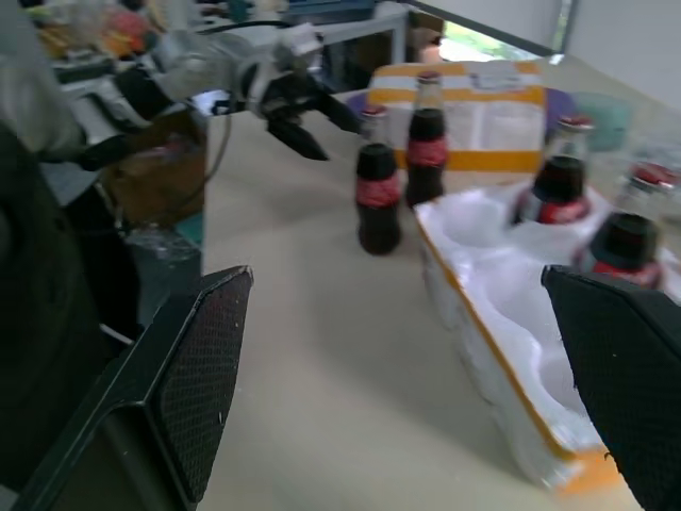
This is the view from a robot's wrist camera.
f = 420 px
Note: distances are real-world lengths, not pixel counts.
Euclidean distance the spot at (535, 200) to the spot at (231, 350): 36.3 centimeters
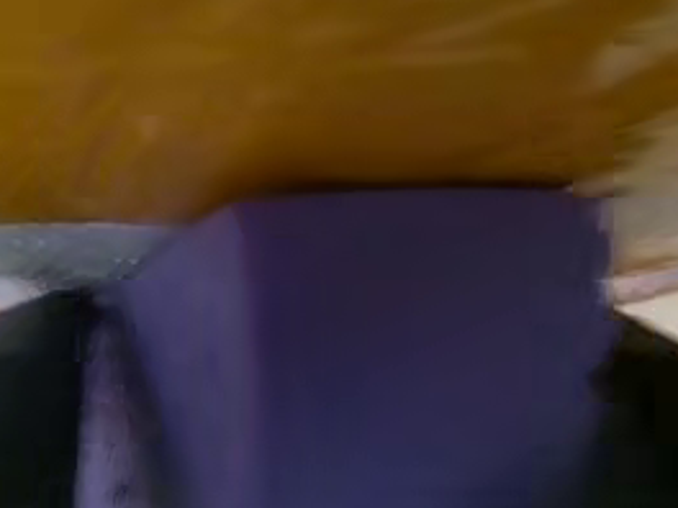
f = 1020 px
Euclidean distance the spot at (455, 224) to the spot at (114, 373): 3.6 centimeters
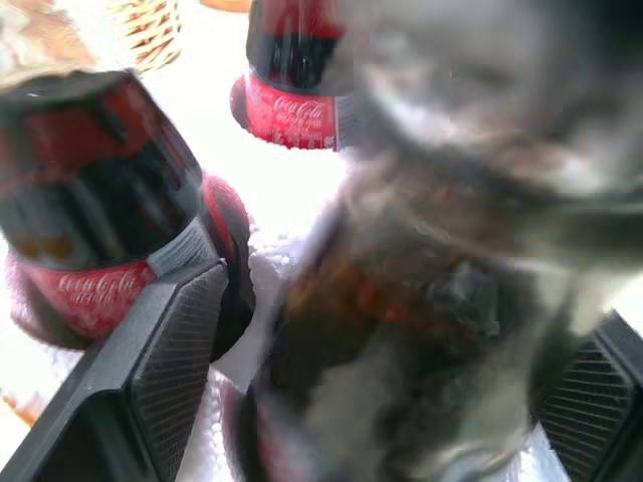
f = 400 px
Euclidean distance the spot at (93, 280) to the spot at (143, 18): 29.5 centimeters
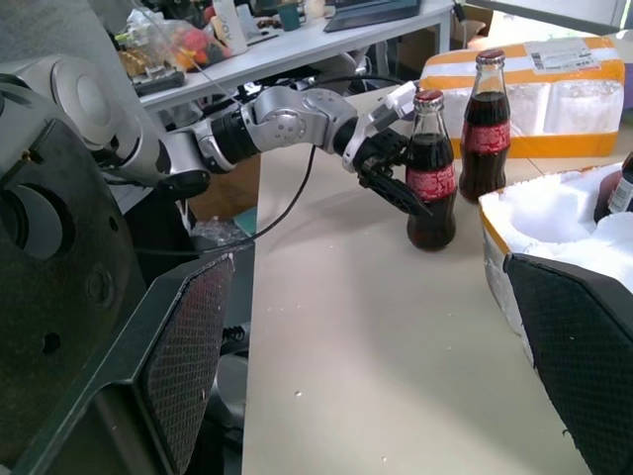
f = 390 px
Euclidean distance the spot at (376, 295) to the spot at (488, 307): 11.0 centimeters
